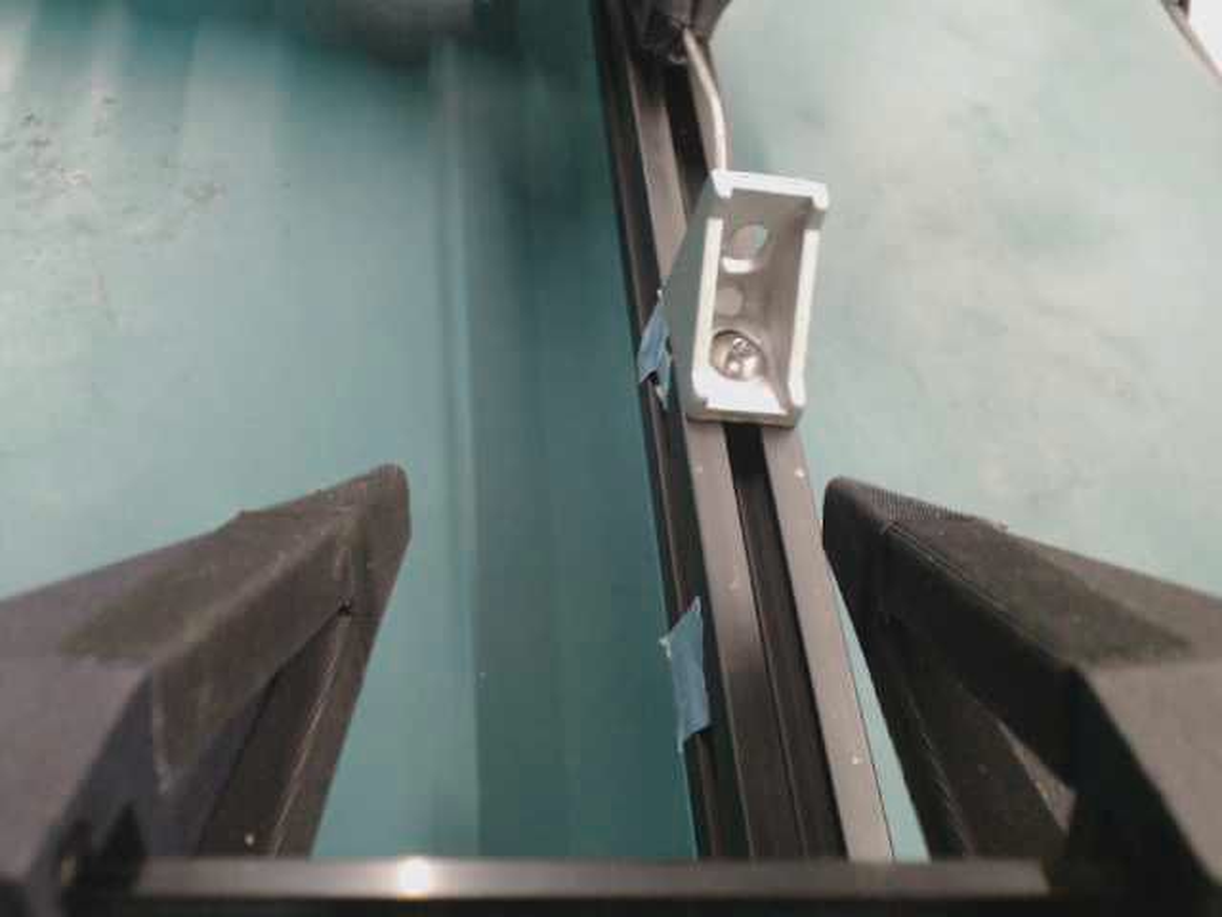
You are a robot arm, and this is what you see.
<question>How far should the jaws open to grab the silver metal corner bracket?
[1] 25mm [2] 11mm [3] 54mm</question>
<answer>[1]</answer>
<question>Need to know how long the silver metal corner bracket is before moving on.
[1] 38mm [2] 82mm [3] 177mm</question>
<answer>[1]</answer>
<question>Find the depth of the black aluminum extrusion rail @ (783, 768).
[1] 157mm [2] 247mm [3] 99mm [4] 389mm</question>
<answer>[1]</answer>
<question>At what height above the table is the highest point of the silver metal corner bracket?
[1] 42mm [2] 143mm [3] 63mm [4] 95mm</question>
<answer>[3]</answer>
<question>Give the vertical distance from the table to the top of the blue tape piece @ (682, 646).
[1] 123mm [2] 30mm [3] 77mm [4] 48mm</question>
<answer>[2]</answer>
